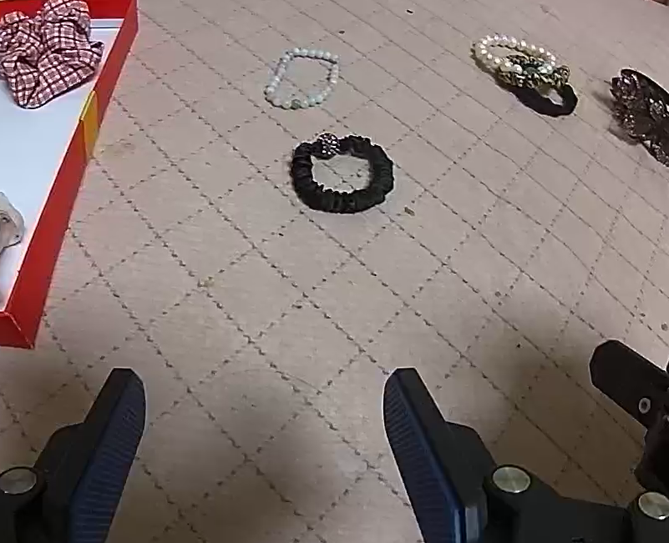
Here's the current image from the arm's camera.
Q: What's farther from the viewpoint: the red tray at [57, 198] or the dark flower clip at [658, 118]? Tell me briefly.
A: The dark flower clip sits farther back.
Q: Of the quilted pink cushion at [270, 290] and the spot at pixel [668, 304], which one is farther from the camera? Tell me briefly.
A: I think the spot at pixel [668, 304].
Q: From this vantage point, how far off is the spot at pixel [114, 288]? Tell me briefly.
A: About 21.0 centimeters from the camera.
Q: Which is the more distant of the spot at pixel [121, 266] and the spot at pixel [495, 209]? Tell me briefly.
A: The spot at pixel [495, 209], by depth.
